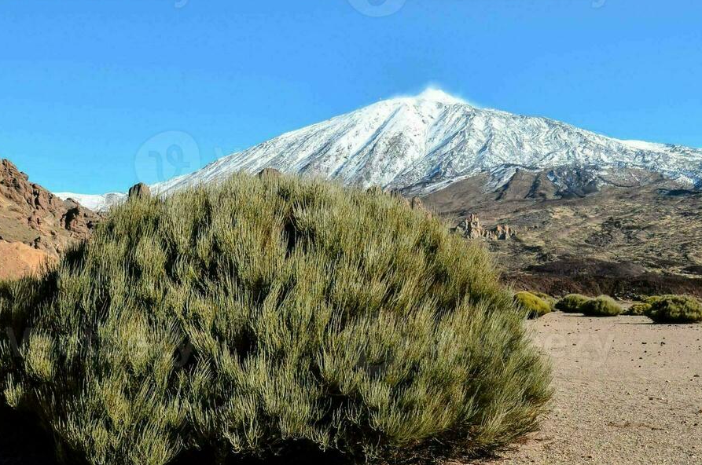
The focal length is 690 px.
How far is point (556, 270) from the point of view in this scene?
43.8 meters

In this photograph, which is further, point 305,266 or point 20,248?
point 20,248

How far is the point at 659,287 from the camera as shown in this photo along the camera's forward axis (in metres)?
32.7

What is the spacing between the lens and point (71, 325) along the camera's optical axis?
526cm

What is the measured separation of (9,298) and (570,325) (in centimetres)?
1591

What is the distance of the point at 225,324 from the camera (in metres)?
5.08

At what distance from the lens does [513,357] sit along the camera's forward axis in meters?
5.66

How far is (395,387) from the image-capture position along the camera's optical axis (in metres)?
4.90

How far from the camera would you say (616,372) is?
33.5 feet

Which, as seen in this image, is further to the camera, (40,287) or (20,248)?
(20,248)

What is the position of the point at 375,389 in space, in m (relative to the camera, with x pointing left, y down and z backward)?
(-0.17, 1.05, -4.73)

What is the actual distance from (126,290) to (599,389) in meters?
6.14

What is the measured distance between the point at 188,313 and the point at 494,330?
236cm

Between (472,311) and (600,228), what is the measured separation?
61371mm

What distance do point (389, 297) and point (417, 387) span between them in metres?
0.88

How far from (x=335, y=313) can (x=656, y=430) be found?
3.45 meters

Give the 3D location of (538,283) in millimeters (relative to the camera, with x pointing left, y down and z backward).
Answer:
(-9115, 2526, -33152)

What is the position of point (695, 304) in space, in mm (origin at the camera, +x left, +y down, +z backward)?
(-10439, 2216, -20165)

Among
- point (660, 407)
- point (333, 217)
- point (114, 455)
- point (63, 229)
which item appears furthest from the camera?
point (63, 229)

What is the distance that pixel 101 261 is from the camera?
5.60 meters

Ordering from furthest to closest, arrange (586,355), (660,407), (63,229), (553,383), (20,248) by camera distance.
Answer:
(63,229)
(20,248)
(586,355)
(553,383)
(660,407)

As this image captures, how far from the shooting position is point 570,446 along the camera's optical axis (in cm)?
595

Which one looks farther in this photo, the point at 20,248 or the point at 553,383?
the point at 20,248
